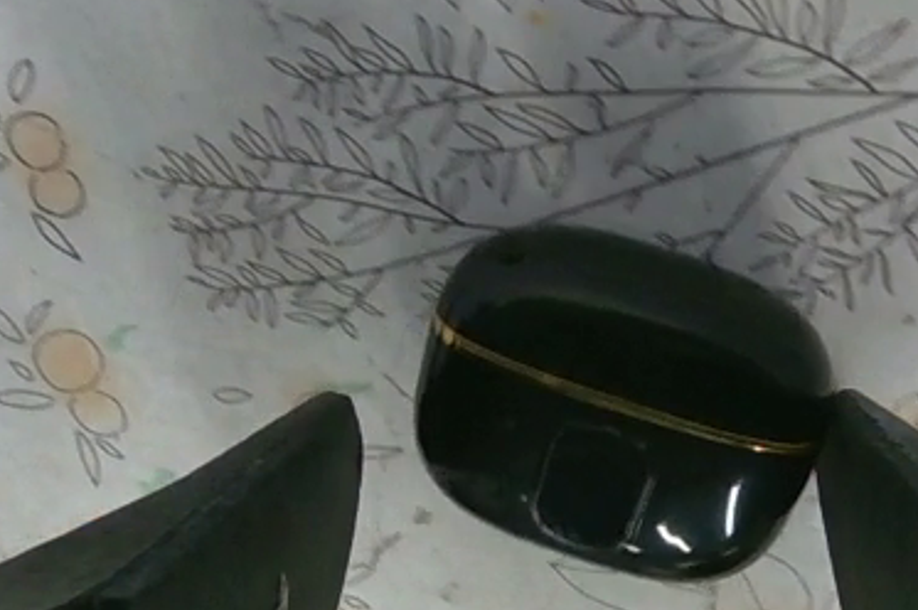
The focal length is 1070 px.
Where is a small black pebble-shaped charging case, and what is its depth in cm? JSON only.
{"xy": [623, 387], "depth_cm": 12.9}
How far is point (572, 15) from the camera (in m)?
0.14
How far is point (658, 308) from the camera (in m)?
0.13
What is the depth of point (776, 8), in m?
0.13
